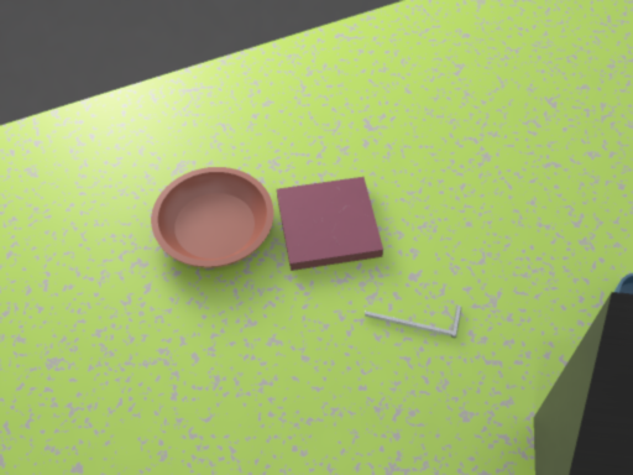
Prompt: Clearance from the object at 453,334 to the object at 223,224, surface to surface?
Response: ~8.2 cm

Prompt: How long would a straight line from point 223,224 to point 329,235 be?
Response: ~7.5 cm

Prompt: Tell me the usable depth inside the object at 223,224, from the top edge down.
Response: ~1.3 cm

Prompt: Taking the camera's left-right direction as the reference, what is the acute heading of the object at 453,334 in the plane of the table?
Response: ~15 degrees

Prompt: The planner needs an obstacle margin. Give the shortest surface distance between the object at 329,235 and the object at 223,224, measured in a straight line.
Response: ~0.6 cm

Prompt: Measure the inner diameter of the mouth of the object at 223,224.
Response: ~7.4 cm

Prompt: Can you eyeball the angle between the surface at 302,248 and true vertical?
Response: ~90 degrees

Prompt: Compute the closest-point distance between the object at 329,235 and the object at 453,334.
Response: ~4.0 cm

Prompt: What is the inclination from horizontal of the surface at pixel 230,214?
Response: ~0 degrees

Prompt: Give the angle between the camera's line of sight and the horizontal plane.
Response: ~56 degrees

